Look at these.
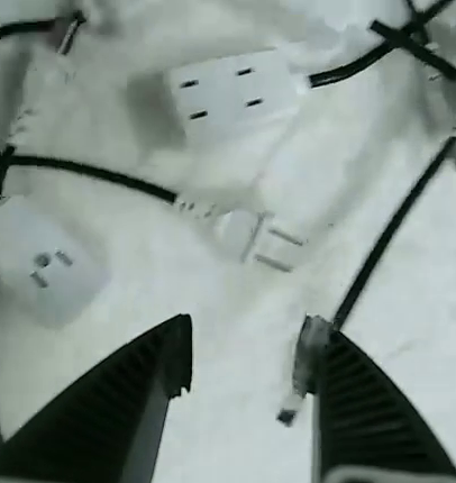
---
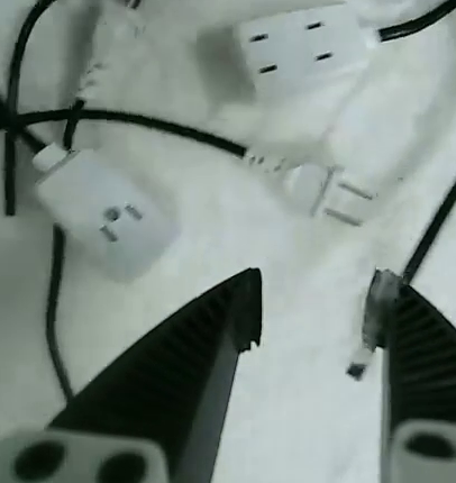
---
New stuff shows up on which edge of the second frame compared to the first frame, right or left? Left.
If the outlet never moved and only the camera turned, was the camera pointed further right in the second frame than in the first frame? No.
